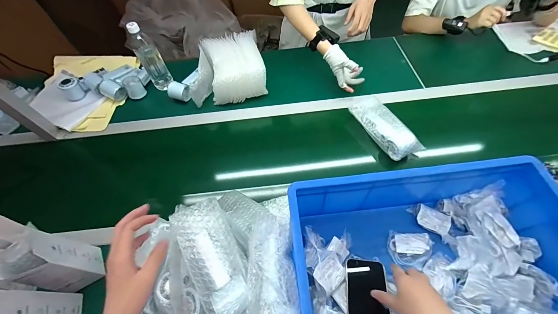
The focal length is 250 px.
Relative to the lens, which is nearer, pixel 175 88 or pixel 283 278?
pixel 283 278

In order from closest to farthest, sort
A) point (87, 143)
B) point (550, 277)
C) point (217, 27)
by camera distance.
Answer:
point (550, 277), point (87, 143), point (217, 27)

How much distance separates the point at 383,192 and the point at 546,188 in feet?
0.870

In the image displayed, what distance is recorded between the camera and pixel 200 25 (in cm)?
158.0

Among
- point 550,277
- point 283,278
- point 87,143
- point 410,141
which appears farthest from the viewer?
point 87,143

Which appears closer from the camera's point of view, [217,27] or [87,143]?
[87,143]

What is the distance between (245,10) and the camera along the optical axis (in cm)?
185.8

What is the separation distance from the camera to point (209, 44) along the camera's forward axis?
78.4cm

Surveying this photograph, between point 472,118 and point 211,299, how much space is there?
3.808 feet

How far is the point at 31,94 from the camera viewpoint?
90.1cm

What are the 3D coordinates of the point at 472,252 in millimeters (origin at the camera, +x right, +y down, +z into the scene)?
(390, 193, 499)

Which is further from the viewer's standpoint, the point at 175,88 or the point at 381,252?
the point at 175,88

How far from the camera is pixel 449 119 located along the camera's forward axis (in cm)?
101.6

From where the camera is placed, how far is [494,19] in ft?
2.622

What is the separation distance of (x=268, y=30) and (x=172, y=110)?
108.4 cm

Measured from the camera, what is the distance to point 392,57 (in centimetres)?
90.6

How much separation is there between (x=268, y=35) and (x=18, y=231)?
1598 mm

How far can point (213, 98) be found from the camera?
81.7cm

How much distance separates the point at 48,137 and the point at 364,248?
39.83 inches

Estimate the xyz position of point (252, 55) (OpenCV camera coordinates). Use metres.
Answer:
(-0.080, -0.303, 0.743)

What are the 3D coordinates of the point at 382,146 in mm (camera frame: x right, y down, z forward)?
(276, -27, 659)

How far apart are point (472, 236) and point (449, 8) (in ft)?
3.039

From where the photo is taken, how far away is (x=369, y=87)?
902 millimetres
